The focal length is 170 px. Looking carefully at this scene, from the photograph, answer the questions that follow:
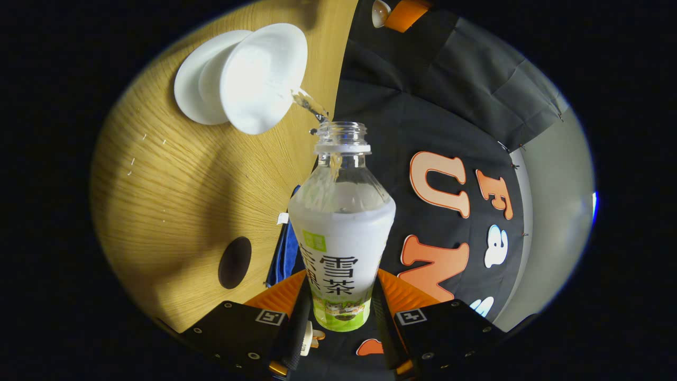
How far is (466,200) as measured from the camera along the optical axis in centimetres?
57.0

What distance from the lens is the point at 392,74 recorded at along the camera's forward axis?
559 millimetres

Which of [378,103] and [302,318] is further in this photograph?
[378,103]

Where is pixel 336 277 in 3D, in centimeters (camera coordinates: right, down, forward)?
(-0.2, 5.0, 8.2)

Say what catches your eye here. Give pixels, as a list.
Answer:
- dark round coaster (235, 262)
- clear water bottle (340, 233)
- teacup (262, 73)

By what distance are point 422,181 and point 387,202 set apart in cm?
58.4

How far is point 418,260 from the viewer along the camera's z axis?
48.7 centimetres

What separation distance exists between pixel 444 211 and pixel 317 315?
59.4cm

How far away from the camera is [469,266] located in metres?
0.478

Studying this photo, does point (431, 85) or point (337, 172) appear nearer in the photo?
point (337, 172)

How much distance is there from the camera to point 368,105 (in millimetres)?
651

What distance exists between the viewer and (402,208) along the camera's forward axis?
0.549 meters

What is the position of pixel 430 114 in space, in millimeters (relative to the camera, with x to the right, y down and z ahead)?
(445, -448, 661)

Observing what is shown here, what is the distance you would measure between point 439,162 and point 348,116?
43.9cm

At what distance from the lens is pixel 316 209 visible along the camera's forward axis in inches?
2.78

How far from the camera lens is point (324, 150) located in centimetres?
7.6

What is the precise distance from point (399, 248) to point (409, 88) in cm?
81.1
